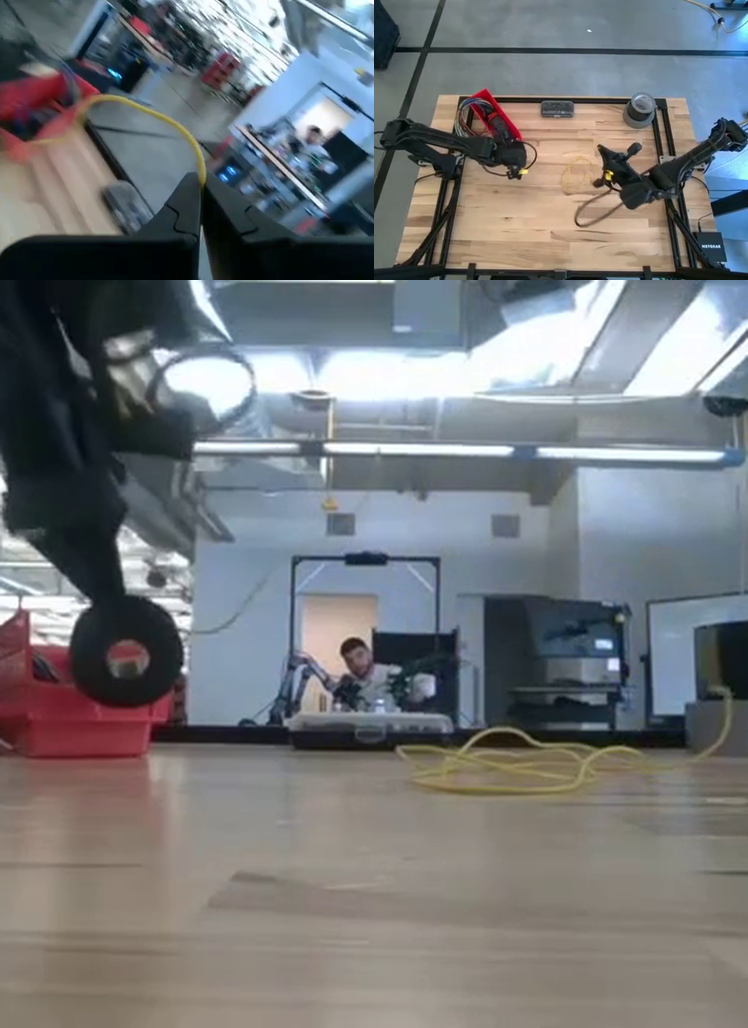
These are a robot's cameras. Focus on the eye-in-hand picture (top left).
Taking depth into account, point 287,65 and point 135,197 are 4.35 m apart.
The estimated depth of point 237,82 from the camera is 4.51 m.
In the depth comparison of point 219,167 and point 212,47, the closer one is point 219,167.
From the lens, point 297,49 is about 4.23 m away.
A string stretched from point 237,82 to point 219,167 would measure 2.12 m.
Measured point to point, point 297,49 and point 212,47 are 1.40 m apart.
